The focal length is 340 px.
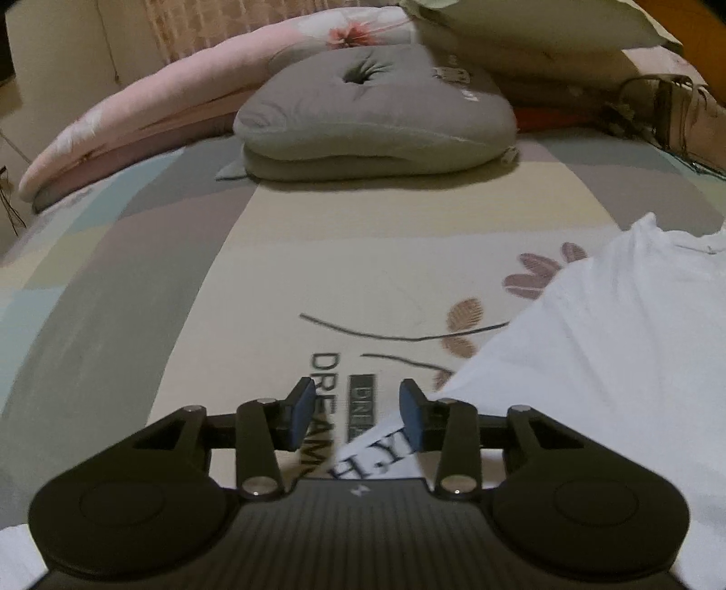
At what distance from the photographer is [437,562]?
41mm

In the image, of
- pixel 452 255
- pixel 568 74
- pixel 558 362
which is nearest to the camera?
pixel 558 362

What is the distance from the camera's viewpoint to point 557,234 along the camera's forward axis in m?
0.231

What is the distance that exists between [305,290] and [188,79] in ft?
1.752

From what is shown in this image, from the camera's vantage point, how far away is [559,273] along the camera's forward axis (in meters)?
0.197

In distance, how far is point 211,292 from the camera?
0.777ft

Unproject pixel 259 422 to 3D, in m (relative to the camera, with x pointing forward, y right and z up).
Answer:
(0.089, -0.028, -0.033)

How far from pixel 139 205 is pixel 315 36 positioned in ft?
1.219

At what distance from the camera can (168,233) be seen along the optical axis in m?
0.314

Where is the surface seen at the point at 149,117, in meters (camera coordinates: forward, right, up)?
(0.501, -0.417, 0.375)

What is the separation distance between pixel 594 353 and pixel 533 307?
48 mm

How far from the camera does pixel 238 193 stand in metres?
0.343

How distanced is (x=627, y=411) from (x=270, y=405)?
0.174 m

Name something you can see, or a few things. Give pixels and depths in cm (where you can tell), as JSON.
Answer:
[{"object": "pink bolster", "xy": [159, 108], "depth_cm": 48.9}, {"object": "patchwork bed sheet", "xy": [317, 253], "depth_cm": 25.0}, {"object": "grey ring cushion", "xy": [376, 118]}]

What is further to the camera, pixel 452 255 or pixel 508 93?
pixel 508 93

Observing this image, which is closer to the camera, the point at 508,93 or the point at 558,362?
the point at 558,362

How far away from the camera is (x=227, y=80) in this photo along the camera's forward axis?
1.497ft

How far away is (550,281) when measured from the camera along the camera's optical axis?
0.663 ft
